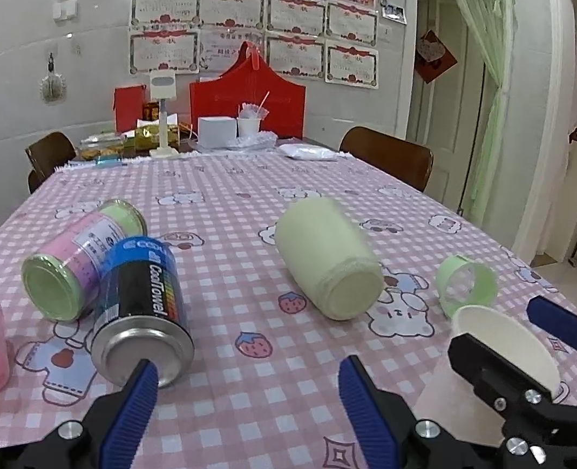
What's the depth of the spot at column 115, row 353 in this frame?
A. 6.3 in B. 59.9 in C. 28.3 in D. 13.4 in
A.
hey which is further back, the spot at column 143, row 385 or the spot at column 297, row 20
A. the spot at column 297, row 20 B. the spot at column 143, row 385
A.
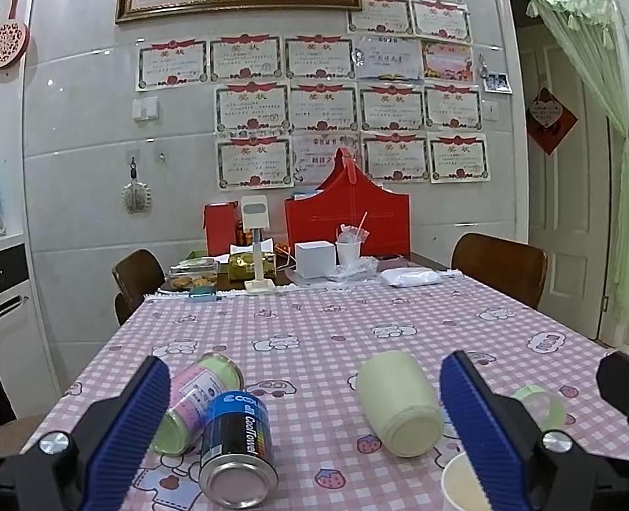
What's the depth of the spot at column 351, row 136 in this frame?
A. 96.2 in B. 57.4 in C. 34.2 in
B.
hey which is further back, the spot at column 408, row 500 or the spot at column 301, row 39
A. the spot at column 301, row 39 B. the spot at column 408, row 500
A.
